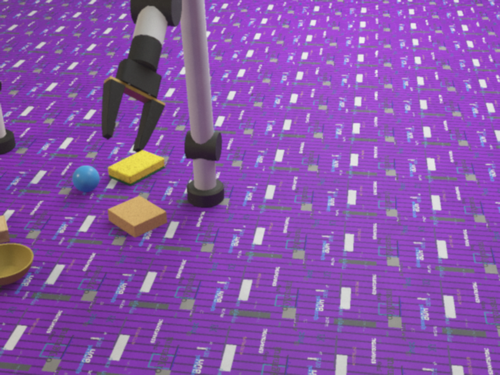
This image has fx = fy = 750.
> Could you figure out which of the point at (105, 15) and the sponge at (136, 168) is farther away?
the point at (105, 15)
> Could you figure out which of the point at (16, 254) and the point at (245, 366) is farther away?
the point at (16, 254)
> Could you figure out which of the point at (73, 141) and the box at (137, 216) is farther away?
the point at (73, 141)
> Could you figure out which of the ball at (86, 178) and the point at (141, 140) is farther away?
the ball at (86, 178)
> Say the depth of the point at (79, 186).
around 159 cm
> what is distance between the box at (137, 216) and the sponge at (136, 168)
around 21 cm
